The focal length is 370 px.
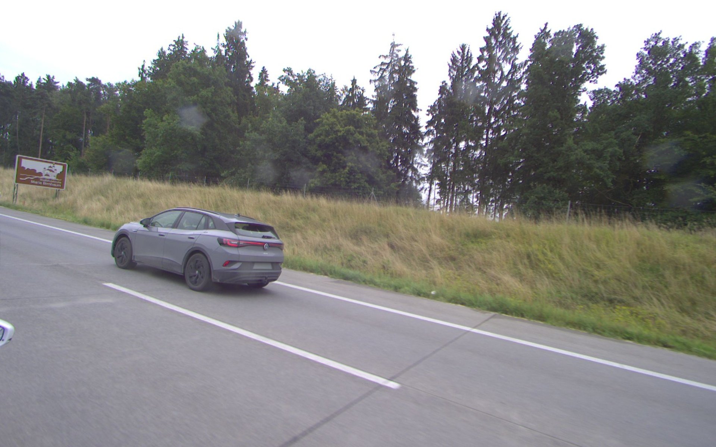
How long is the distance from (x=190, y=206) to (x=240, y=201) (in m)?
3.95

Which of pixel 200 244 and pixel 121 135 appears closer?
pixel 200 244

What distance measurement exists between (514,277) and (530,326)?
5975 mm

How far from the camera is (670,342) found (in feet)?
28.5

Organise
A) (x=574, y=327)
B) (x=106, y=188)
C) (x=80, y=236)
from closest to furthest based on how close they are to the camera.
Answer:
(x=574, y=327)
(x=80, y=236)
(x=106, y=188)

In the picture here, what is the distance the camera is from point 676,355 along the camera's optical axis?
7571mm

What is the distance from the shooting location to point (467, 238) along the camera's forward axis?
17.2m

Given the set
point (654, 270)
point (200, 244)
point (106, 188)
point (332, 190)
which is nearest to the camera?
point (200, 244)

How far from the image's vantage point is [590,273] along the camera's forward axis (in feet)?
45.2

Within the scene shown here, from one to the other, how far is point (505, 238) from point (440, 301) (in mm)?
7510

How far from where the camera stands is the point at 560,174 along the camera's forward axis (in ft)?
102

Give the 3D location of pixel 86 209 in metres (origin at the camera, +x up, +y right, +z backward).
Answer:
(1.81, -21.66, -29.18)

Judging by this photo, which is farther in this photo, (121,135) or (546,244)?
(121,135)

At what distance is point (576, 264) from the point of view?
46.5 feet

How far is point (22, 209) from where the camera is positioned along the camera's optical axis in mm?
28420

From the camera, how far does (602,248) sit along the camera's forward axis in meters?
14.8

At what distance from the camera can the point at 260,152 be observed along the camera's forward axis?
30697mm

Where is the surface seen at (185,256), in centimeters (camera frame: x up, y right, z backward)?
(-45, -356, -752)

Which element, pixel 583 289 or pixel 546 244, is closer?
pixel 583 289

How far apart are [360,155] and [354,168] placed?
1.33 m

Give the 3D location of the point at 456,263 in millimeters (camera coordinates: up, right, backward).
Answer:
(-1240, 4151, -15726)

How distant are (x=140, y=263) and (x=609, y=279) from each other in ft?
49.8

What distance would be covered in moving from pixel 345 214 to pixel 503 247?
8.97m
